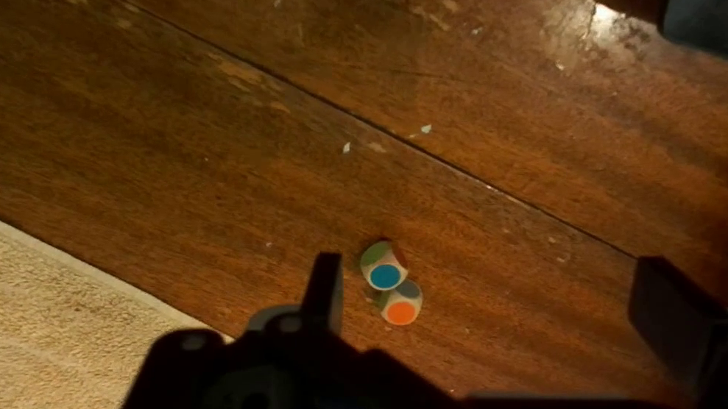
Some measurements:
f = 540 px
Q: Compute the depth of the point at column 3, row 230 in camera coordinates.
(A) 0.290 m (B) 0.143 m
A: A
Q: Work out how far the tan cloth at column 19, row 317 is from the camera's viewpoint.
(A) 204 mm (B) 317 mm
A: B
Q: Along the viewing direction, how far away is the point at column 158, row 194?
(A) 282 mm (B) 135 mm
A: A
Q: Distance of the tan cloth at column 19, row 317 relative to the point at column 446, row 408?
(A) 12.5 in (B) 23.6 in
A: A
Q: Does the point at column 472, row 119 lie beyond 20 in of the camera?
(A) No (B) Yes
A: A
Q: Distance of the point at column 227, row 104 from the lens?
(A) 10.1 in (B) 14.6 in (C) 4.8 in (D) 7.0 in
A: A
